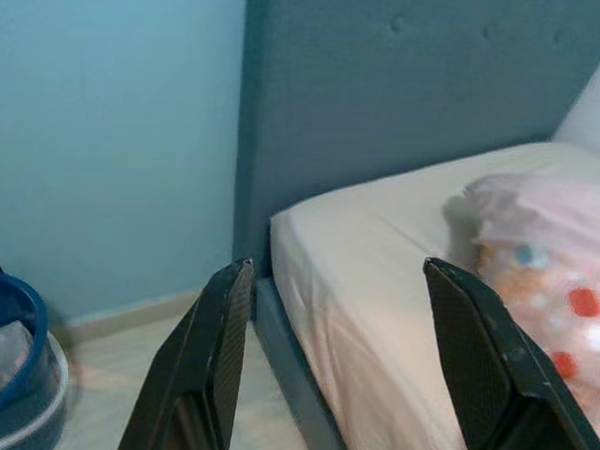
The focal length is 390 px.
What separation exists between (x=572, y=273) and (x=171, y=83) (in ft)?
1.93

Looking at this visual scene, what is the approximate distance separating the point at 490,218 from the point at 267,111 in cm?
36.4

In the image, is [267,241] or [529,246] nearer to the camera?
[529,246]

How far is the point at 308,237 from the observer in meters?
0.65

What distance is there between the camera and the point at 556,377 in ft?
0.22

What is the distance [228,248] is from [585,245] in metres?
0.68

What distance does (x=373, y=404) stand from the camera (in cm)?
48.9

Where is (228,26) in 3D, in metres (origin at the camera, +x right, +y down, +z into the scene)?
(-0.107, -0.299, 0.592)

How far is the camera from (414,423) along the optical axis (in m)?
0.44

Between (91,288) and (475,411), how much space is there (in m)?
0.87

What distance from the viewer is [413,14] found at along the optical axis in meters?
0.63

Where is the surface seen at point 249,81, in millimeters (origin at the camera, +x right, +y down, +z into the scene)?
(-77, -216, 596)

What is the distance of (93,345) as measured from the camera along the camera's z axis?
0.91 m

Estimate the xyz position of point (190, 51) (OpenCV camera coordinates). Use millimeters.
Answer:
(-164, -261, 593)

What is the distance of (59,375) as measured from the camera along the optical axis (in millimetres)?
739

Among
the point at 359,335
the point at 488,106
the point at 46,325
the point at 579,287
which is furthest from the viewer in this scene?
the point at 488,106

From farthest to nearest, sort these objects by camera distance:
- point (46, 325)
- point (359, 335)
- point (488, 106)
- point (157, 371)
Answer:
point (488, 106), point (46, 325), point (359, 335), point (157, 371)

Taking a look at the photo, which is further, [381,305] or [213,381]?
[381,305]

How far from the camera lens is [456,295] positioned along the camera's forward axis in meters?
0.09

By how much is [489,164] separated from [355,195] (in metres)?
0.32

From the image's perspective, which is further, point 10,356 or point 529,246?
point 10,356

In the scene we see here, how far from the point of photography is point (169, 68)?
23.44 inches

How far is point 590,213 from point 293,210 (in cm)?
43.7
